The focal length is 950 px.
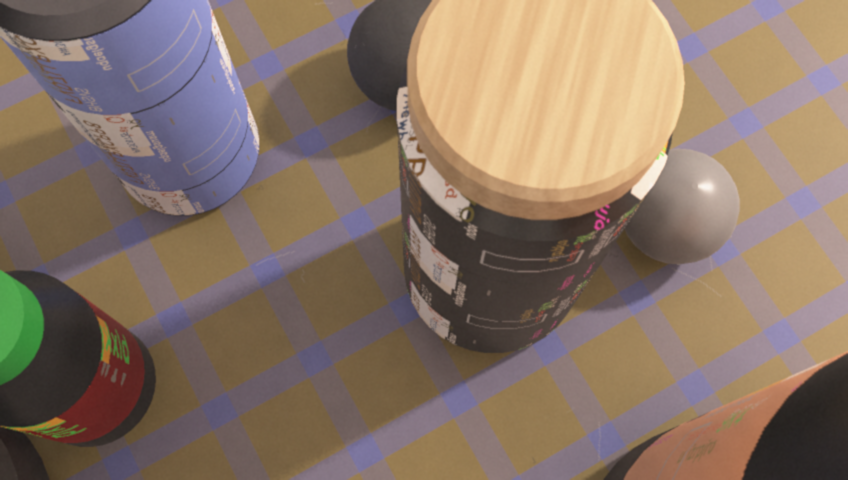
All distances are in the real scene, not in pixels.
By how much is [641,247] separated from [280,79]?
0.490ft

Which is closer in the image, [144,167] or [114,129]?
[114,129]

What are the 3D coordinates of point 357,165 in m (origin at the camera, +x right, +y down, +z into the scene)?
(-0.025, -0.028, 0.352)

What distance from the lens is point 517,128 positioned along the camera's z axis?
189mm

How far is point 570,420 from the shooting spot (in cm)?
32.4

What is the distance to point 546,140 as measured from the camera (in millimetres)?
188

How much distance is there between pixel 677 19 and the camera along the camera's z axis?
1.219 ft

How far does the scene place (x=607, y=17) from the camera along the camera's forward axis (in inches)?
7.75

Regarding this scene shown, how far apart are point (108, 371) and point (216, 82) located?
0.091 meters

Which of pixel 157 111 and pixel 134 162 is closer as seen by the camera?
pixel 157 111

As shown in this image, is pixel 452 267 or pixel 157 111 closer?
pixel 452 267

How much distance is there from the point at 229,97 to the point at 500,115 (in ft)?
0.435

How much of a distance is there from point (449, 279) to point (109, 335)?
10.5 centimetres

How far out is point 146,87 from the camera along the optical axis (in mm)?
252

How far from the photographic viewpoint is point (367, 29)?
326 millimetres

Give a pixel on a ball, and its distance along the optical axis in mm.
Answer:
(686,210), 307 mm

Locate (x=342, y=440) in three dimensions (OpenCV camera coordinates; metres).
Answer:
(-0.028, 0.068, 0.321)

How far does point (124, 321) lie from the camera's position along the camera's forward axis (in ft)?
1.094
